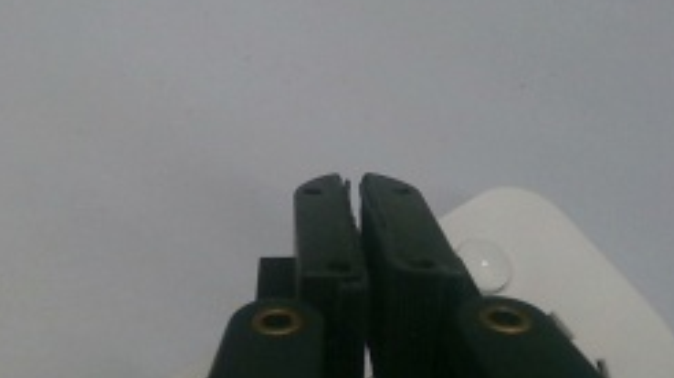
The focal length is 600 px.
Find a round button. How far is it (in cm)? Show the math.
Pixel: (483, 256)
Endpoints: (475, 239), (501, 287)
Size in the image = √((501 - 475)² + (287 - 239)²) = 55 px
Actual size ≈ 1.3 cm
Distance from the camera = focal length · actual size / size in the image = 600 · 1.3 / 55 = 14.2 cm
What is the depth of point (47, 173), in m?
0.184
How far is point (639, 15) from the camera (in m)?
0.255
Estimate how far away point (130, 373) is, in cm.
15.5
